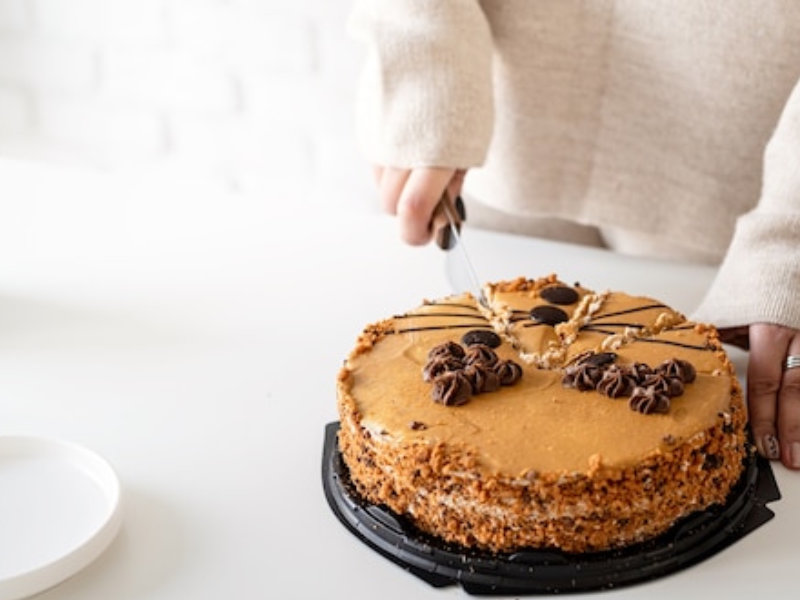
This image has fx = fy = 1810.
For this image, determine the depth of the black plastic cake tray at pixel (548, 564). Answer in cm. 102.3cm.
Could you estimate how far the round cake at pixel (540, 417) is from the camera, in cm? 104.8cm.
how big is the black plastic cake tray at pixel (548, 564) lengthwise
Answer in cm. 24.9cm.
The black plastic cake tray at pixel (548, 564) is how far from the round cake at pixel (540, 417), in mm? 86mm.
